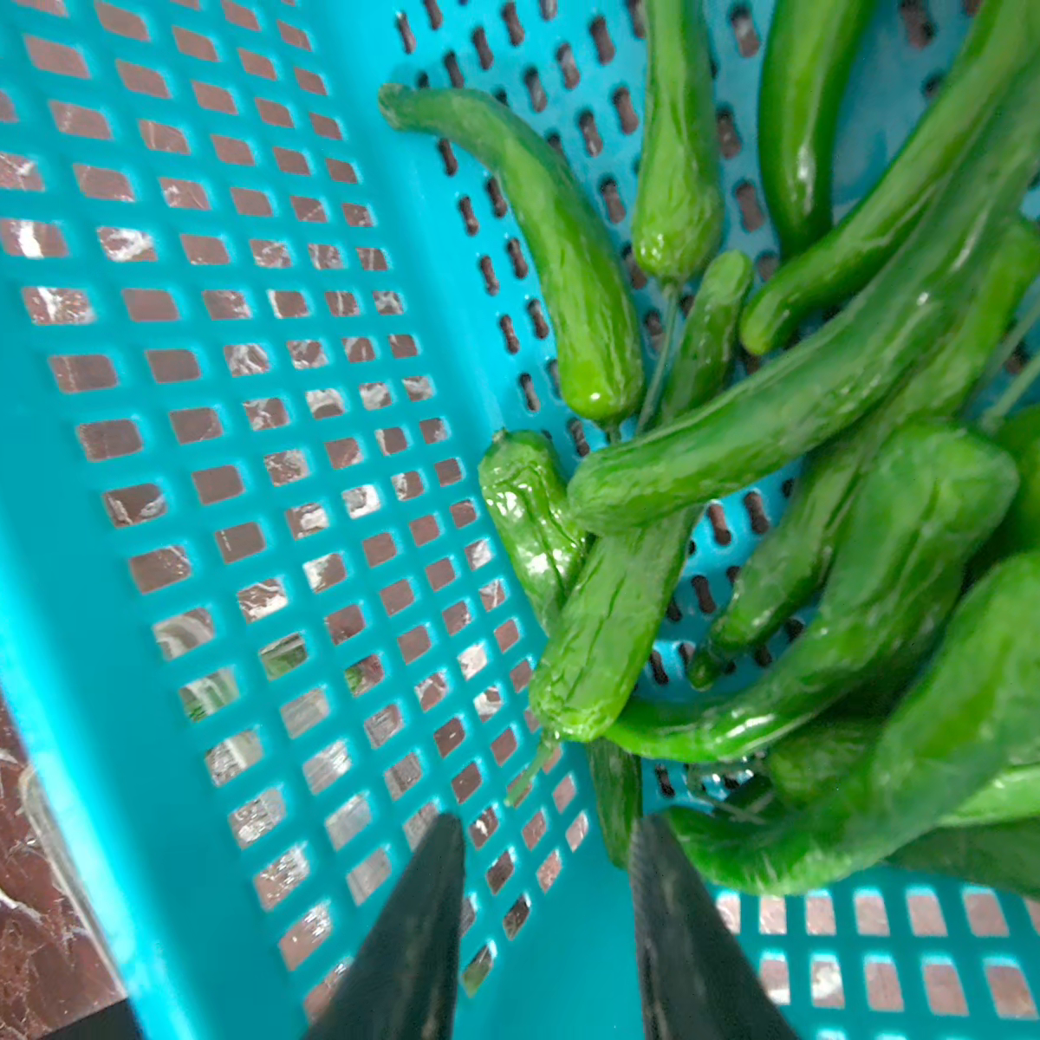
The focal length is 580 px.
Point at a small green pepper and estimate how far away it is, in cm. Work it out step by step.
Location: (578, 265)
Endpoints: (443, 89), (641, 401)
Apparent span = sqrt((641 - 443)^2 + (401 - 89)^2) = 370 px
Physical span ≈ 8.5 cm
Depth = focal length * physical span / apparent span = 580 * 8.5 / 370 = 13.3 cm
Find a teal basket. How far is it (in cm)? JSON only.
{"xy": [191, 301], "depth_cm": 11.1}
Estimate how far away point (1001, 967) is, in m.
0.112
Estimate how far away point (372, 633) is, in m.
0.123
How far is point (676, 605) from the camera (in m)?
0.151
